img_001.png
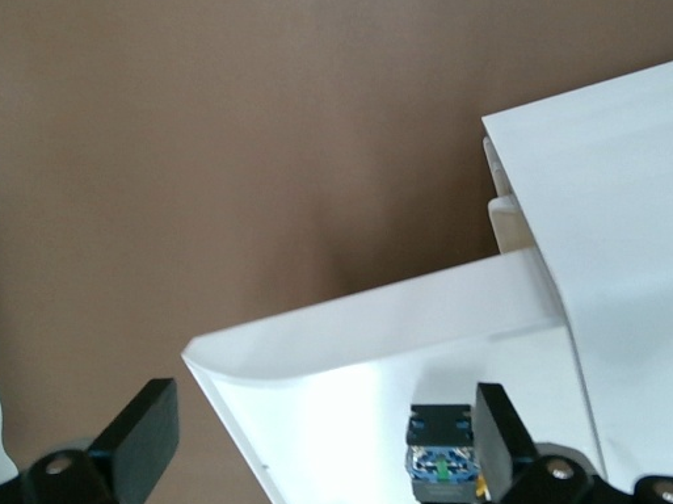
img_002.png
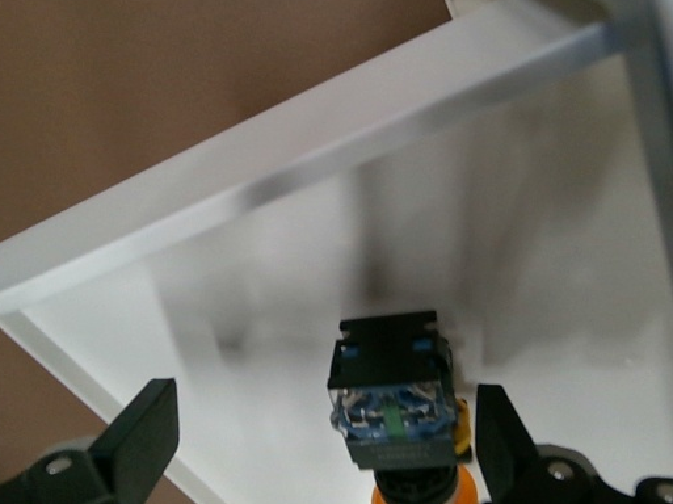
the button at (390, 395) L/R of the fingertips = right
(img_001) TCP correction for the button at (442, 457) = 5 centimeters to the right and 7 centimeters down
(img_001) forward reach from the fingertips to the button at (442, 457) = 8 centimeters
